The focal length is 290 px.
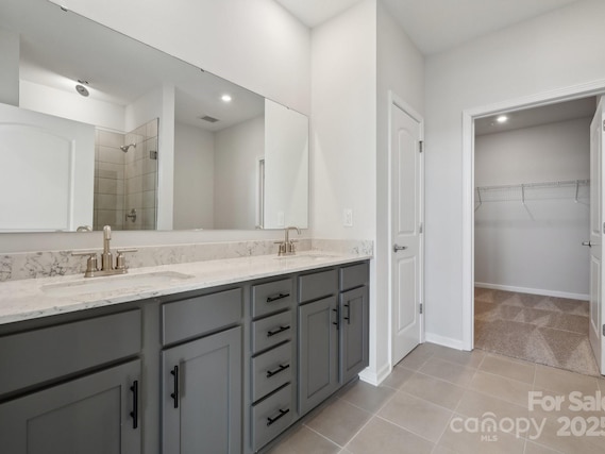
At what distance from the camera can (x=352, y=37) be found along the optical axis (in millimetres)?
2193

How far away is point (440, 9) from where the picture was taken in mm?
2230

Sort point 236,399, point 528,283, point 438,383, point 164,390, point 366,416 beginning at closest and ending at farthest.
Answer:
point 164,390 < point 236,399 < point 366,416 < point 438,383 < point 528,283

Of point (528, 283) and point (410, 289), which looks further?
point (528, 283)

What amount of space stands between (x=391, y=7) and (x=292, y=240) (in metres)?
1.94

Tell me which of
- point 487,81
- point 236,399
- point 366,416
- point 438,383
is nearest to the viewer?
point 236,399

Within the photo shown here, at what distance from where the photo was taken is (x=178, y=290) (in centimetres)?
100

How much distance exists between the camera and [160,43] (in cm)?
153

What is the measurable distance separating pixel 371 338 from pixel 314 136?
1.66 metres

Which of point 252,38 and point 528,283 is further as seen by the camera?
point 528,283

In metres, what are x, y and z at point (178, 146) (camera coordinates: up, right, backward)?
(0.46, -0.72, -1.64)

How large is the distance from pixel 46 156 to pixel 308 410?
1.76 meters

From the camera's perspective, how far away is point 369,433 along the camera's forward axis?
5.10ft

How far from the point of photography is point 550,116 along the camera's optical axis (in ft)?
13.5

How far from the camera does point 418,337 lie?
8.87ft

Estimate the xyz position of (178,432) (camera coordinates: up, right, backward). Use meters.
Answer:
(-0.73, -0.44, -1.01)

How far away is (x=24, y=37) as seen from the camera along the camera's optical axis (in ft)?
3.85

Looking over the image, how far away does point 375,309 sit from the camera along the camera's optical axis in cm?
206

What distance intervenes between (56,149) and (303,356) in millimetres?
1511

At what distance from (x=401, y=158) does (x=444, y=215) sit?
76cm

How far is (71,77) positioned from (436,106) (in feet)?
9.24

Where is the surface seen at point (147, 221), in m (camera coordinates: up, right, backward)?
(0.03, -0.81, -1.49)

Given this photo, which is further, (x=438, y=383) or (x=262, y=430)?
(x=438, y=383)
